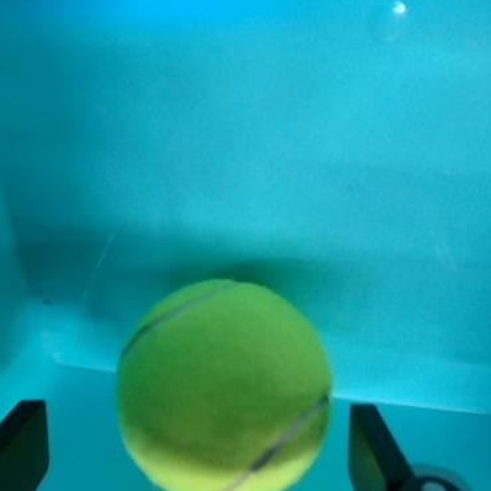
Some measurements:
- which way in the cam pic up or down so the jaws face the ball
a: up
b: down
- a
